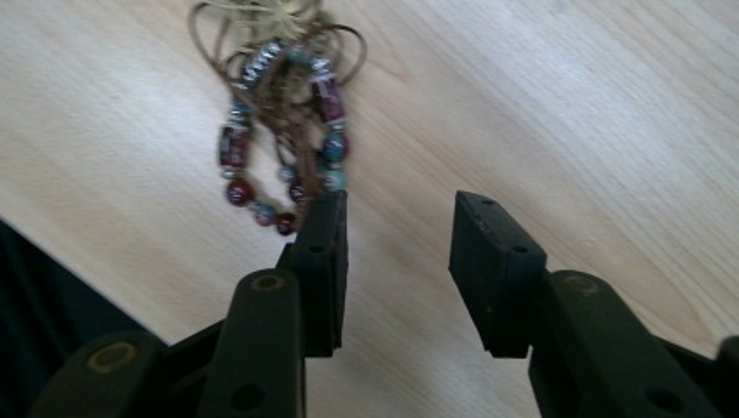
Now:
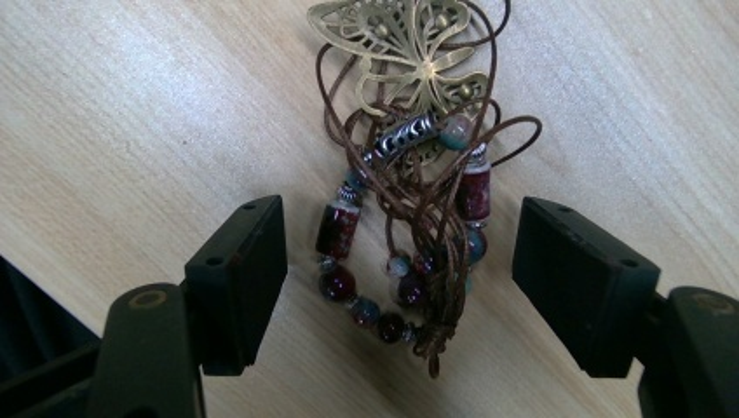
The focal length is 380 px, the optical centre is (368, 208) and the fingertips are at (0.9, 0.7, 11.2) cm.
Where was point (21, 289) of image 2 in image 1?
[9, 243]
